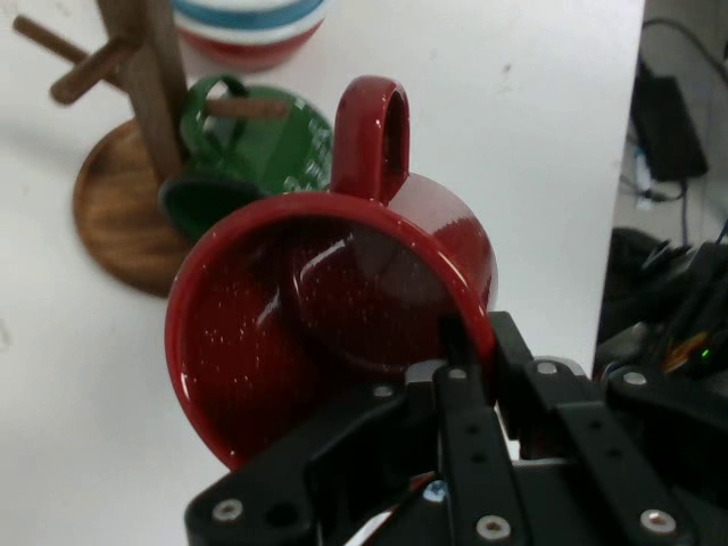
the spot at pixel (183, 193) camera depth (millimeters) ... 369
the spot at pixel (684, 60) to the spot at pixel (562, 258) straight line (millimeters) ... 1029
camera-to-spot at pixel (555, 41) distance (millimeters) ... 590
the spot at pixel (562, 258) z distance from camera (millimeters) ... 527
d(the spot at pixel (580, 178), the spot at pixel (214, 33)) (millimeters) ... 299
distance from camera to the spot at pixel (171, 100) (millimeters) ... 343
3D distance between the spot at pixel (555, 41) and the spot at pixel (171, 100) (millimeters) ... 374
